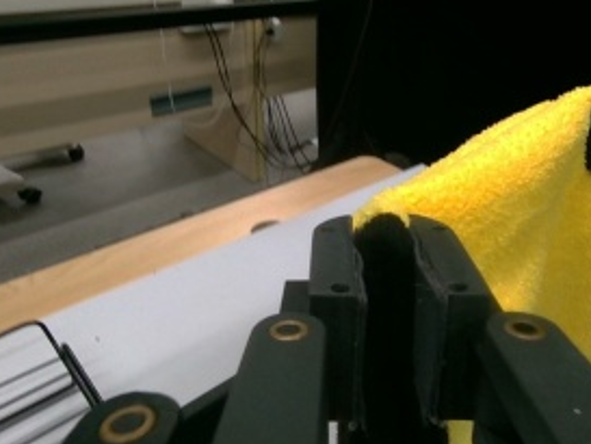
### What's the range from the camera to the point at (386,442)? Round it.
Around 9 cm

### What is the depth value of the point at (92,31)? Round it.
Around 100 cm

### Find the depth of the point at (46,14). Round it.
Around 117 cm

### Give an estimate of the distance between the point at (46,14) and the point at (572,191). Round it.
Around 131 cm

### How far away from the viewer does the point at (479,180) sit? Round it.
Around 11 cm

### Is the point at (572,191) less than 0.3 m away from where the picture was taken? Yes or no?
Yes

